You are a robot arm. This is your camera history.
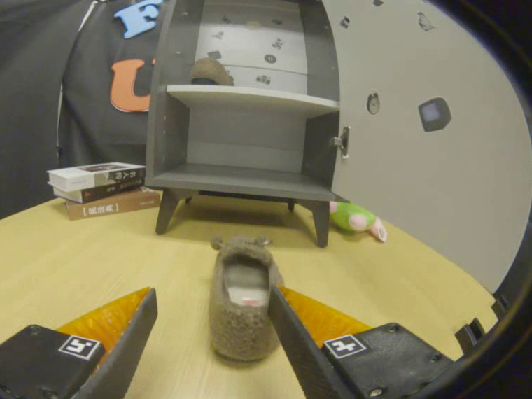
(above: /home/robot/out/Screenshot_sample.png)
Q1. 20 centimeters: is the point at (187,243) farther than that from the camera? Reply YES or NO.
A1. YES.

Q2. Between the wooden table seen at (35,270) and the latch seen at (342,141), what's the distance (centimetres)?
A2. 57.5

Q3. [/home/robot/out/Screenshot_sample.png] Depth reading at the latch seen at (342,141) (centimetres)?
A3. 38.6

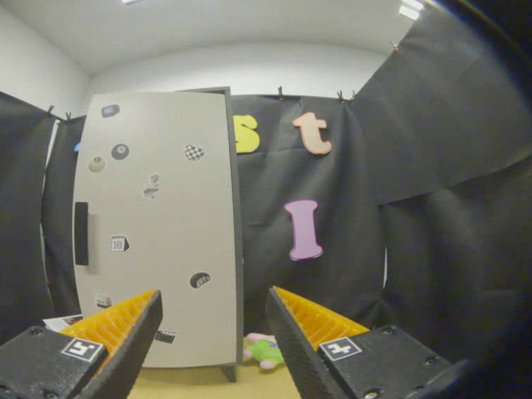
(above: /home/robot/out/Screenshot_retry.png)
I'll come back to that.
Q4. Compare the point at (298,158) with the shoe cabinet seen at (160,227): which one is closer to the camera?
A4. shoe cabinet seen at (160,227)

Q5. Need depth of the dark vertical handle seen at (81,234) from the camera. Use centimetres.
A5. 33.2

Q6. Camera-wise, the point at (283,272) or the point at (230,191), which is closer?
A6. point at (230,191)

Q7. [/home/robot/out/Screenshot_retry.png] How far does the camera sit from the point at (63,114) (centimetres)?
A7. 93.6

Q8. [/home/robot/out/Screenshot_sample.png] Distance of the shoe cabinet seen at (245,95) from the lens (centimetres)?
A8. 39.5

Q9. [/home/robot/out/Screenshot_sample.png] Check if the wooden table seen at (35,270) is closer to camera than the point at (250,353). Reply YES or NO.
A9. NO.

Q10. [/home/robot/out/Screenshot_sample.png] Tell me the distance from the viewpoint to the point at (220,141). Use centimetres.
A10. 60.9

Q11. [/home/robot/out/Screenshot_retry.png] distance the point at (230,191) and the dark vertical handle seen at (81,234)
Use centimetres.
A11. 33.7

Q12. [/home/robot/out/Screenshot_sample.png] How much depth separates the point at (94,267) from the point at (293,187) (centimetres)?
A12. 19.1

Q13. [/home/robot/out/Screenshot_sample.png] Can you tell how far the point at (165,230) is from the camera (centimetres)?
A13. 44.5

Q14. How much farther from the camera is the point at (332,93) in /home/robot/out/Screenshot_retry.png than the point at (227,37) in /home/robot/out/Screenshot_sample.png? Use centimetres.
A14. 67.1

